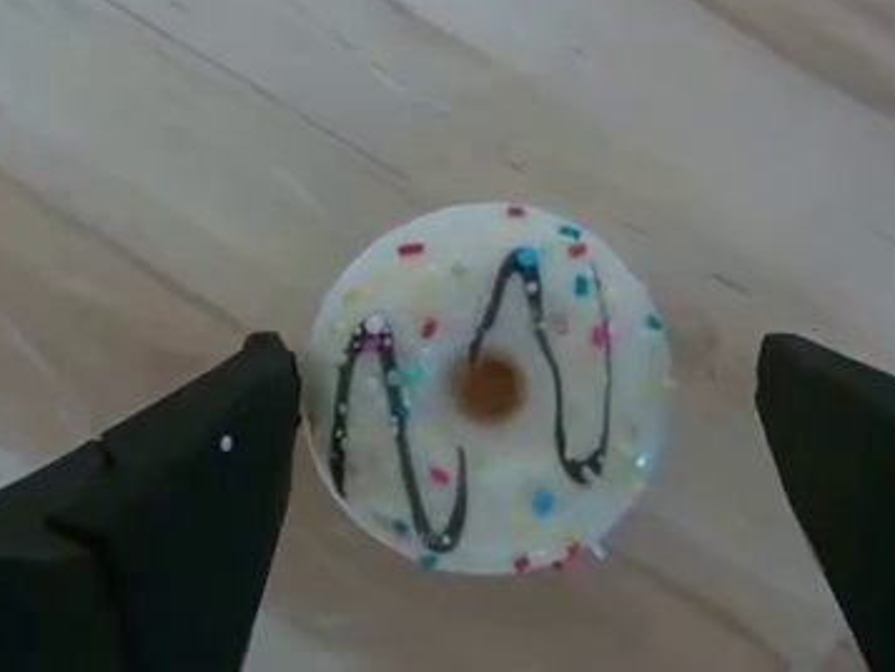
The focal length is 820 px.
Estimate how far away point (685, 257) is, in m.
0.12
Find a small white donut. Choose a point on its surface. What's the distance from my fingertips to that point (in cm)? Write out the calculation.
Where the fingertips would meet: at (533, 369), depth: about 10.9 cm
Small white donut: at (490, 387), depth: about 10.5 cm
Forward = object depth - fingertip depth = 10.5 - 10.9 = -0.4 cm
Right of the fingertips: about -0.6 cm
Down from the fingertips: about 0.2 cm
Total distance = sqrt(forward^2 + right^2 + down^2) = sqrt((-0.4)^2 + (-0.6)^2 + 0.2^2) = 0.7 cm
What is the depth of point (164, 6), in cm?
12.0
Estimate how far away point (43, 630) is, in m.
0.05
